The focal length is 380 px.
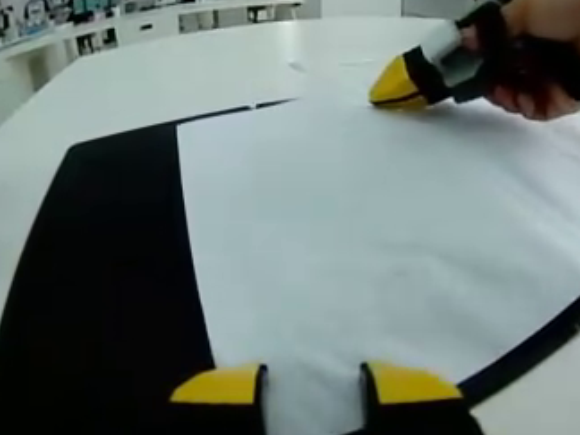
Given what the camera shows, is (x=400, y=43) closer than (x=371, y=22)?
Yes

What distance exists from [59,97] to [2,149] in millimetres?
192

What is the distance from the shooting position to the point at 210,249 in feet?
0.605

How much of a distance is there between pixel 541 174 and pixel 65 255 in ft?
0.968

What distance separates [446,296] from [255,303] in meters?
0.079

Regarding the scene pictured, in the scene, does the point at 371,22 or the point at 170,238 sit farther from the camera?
the point at 371,22

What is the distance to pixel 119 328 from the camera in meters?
0.147

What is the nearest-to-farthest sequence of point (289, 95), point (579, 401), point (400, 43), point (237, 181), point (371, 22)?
1. point (579, 401)
2. point (237, 181)
3. point (289, 95)
4. point (400, 43)
5. point (371, 22)

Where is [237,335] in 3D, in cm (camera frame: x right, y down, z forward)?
(-2.1, 4.6, 14.1)

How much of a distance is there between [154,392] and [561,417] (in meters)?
0.148

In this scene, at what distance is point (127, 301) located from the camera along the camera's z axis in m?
0.159

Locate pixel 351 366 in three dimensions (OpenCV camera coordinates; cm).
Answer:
(2.1, 5.3, 12.5)

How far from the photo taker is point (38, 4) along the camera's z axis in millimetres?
3947

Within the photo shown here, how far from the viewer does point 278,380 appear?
0.406 feet

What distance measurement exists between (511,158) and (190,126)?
0.264 metres

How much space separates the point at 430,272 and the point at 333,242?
0.049m

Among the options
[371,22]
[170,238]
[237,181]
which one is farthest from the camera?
[371,22]

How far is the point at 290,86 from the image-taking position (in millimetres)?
408

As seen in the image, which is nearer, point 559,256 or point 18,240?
point 559,256

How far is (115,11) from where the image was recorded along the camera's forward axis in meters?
2.747

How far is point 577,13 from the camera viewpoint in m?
0.154

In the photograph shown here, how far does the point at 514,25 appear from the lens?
19.8cm

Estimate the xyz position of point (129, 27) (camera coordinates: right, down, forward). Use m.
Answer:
(-0.992, -1.127, 1.929)
